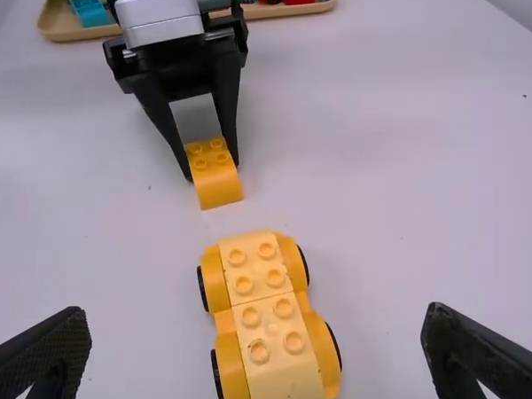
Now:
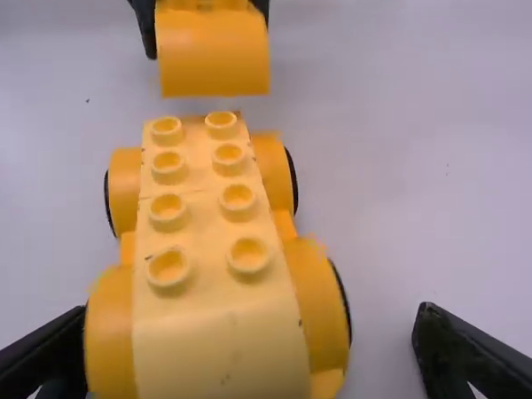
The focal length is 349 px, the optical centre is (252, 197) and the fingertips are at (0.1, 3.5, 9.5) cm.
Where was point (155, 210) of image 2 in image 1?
[245, 317]
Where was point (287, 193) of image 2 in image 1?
[303, 281]
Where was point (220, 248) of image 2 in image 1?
[279, 336]
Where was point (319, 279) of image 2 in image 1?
[324, 341]
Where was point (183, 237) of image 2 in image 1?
[260, 330]
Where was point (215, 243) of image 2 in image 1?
[276, 334]
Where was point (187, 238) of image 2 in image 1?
[262, 330]
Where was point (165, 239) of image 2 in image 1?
[252, 332]
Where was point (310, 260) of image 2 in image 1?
[320, 332]
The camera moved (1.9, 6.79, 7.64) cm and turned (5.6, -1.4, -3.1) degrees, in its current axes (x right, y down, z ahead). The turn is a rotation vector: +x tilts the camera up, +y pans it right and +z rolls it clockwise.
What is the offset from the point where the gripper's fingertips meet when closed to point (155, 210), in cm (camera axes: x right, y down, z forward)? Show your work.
In image 1: (245, 317)
Lens distortion: small
Corrected for the turn = (245, 317) rotated by (-5.6, 1.4, 3.1) degrees = (246, 356)
Parallax in y = 356 − 210 = 146 px
Pixels from centre = 356 − 197 = 159 px
Depth = (focal length × move down − pixels from centre × move ahead) ÷ parallax = (349 × 6.79 − 159 × 7.64) ÷ 146 = (2369.71 − 1214.76) ÷ 146 = 1154.95 ÷ 146 = 7.9 cm
Right of the camera = (x − centre x) × depth ÷ focal length = (155 − 252) × 7.9 ÷ 349 = -2.2 cm
Down from the camera = (y − centre y) × depth ÷ focal length = (210 − 197) × 7.9 ÷ 349 = 0.3 cm
Offset = (right, down, depth) − fingertips = (-2.2, 0.3, 7.9) − (0.1, 3.5, 9.5) = (-2.3, -3.2, -1.6) cm
Between the fingers? no
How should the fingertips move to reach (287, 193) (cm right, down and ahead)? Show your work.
In image 1: (303, 281)
Lens distortion: small
Corrected for the turn = (303, 281) rotated by (-5.6, 1.4, 3.1) degrees = (308, 321)
Parallax in y = 321 − 193 = 128 px
Pixels from centre = 321 − 197 = 124 px
Depth = (focal length × move down − pixels from centre × move ahead) ÷ parallax = (349 × 6.79 − 124 × 7.64) ÷ 128 = (2369.71 − 947.36) ÷ 128 = 1422.35 ÷ 128 = 11.1 cm
Right of the camera = (x − centre x) × depth ÷ focal length = (287 − 252) × 11.1 ÷ 349 = 1.1 cm
Down from the camera = (y − centre y) × depth ÷ focal length = (193 − 197) × 11.1 ÷ 349 = -0.1 cm
Offset = (right, down, depth) − fingertips = (1.1, -0.1, 11.1) − (0.1, 3.5, 9.5) = (1.0, -3.6, 1.6) cm
Between the fingers? no
